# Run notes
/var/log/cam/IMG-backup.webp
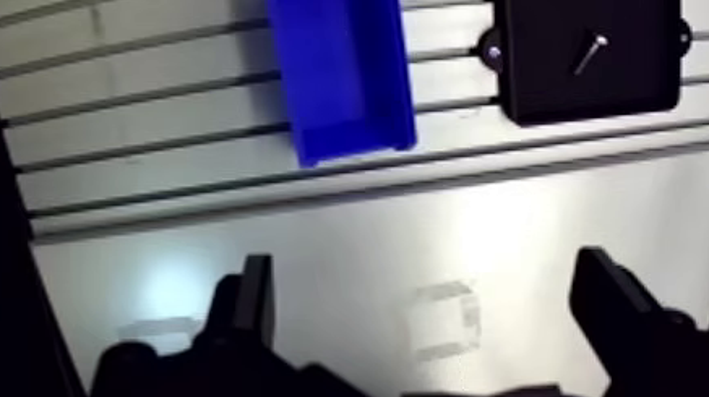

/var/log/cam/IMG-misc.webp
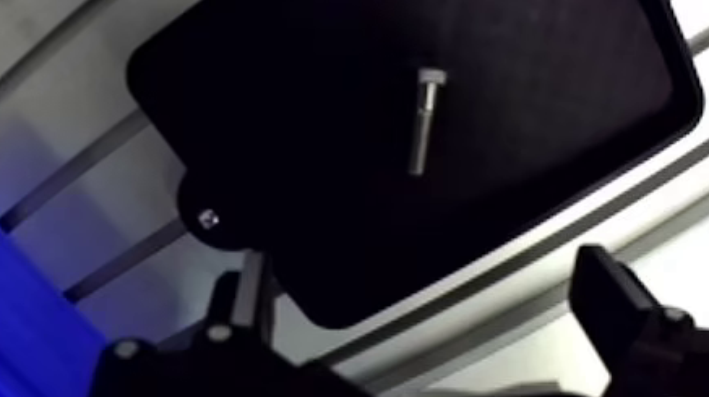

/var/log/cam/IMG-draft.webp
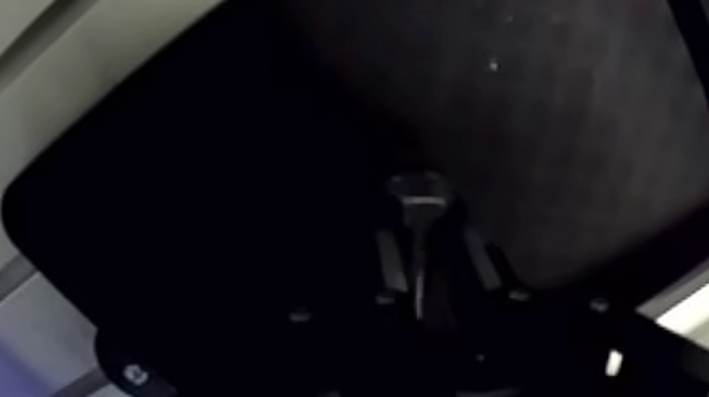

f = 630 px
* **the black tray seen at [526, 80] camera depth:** 16.4 centimetres
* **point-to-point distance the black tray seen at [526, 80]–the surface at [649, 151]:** 4.9 centimetres
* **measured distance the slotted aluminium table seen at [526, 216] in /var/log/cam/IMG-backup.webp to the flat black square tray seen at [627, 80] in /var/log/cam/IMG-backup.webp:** 17.9 centimetres
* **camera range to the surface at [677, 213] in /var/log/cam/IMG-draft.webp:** 18.7 centimetres
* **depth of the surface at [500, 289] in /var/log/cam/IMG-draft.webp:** 14.5 centimetres
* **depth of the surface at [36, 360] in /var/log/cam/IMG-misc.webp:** 24.7 centimetres
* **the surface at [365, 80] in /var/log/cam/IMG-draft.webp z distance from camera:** 16.1 centimetres
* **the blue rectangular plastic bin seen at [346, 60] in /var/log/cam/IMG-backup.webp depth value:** 56.0 centimetres
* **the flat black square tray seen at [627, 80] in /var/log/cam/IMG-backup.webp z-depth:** 59.3 centimetres
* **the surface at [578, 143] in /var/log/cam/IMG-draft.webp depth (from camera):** 17.4 centimetres
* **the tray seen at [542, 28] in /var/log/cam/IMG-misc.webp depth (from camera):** 23.4 centimetres
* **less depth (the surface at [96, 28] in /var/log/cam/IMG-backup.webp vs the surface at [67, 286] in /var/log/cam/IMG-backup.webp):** the surface at [96, 28] in /var/log/cam/IMG-backup.webp
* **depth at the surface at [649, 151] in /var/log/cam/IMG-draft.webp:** 17.6 centimetres
